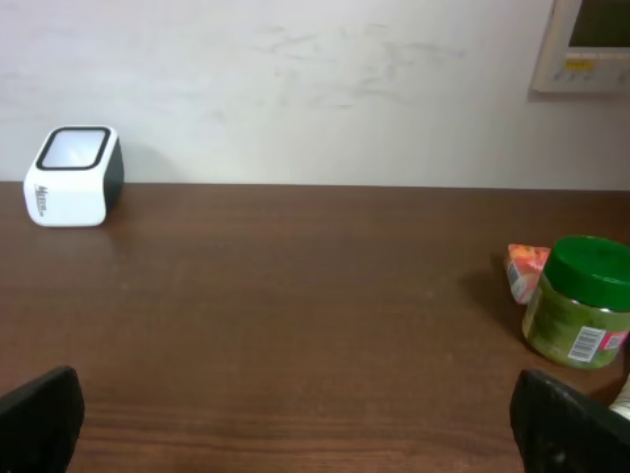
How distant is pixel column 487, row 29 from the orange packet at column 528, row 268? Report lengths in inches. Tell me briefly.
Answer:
Straight line: 12.7 inches.
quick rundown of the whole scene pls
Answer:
A dark brown wooden surface sits against a whitish wall, with a small white and black cube-like device at the back left. On the right are a green-lidded jar, a small orange-red packet or box behind it, and part of a white item at the edge. Dark gripper fingers show in both bottom corners, and part of a wall-mounted unit with a dark screen is at the top right.
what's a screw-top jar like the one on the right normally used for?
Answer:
storing food
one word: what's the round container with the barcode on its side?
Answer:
Jar
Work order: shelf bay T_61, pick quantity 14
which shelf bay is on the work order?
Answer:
T_61
